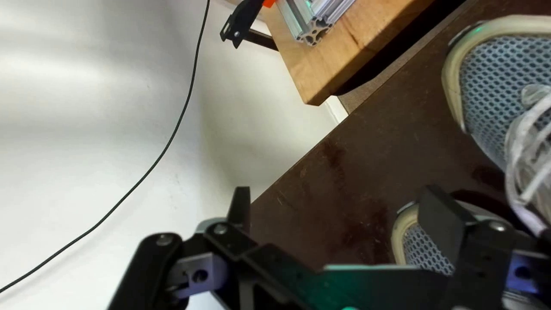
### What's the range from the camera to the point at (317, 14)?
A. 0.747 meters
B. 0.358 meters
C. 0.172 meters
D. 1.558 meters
B. 0.358 meters

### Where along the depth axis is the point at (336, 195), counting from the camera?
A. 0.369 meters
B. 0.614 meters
A. 0.369 meters

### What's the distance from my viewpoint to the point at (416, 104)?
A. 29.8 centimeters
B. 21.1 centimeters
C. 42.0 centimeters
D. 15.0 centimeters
A. 29.8 centimeters

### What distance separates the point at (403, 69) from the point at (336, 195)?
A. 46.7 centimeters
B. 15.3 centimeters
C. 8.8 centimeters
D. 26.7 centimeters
B. 15.3 centimeters

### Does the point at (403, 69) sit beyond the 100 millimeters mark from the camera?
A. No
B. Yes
B. Yes

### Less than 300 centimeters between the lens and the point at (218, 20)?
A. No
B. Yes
B. Yes

